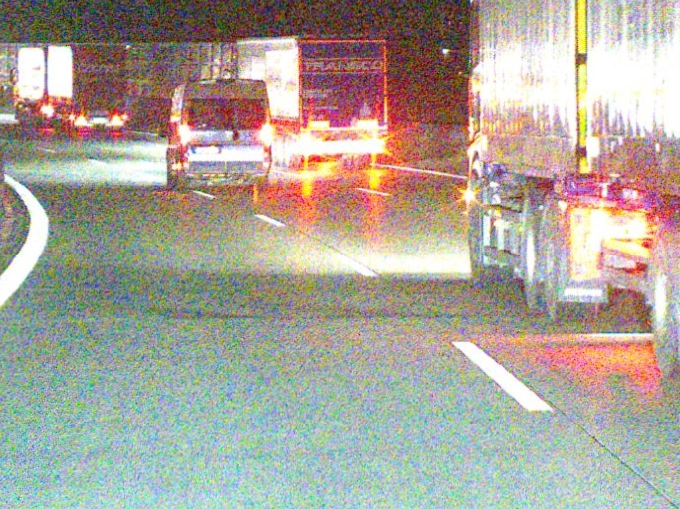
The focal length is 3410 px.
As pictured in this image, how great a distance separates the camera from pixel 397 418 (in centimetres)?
1905

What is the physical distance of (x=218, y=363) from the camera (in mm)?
23468

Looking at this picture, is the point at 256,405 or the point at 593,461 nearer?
the point at 593,461

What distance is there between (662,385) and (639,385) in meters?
0.15

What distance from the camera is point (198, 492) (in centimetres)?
1499

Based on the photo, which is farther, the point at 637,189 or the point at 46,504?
the point at 637,189

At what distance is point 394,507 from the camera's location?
14425 mm

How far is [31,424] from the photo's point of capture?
18544 millimetres

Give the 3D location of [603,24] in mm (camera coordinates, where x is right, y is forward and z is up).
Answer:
(1970, 25491, 1713)

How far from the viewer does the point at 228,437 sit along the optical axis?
17.8 metres

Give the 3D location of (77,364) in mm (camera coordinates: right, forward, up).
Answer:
(-1804, 23439, -751)

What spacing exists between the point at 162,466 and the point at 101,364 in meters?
7.23

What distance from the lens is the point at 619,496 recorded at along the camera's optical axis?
14723mm

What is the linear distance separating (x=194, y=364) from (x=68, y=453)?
6483mm

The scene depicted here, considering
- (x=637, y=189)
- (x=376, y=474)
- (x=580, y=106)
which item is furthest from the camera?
(x=580, y=106)

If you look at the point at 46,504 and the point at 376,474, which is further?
the point at 376,474

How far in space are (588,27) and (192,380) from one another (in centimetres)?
592

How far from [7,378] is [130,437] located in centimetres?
453

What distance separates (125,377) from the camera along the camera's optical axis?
22.3 meters

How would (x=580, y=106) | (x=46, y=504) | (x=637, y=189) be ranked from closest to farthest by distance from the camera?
(x=46, y=504), (x=637, y=189), (x=580, y=106)

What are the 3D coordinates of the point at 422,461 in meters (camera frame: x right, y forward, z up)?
(0.40, 16.46, -0.99)

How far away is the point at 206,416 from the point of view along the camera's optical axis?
63.0ft

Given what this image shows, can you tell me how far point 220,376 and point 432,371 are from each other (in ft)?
4.86
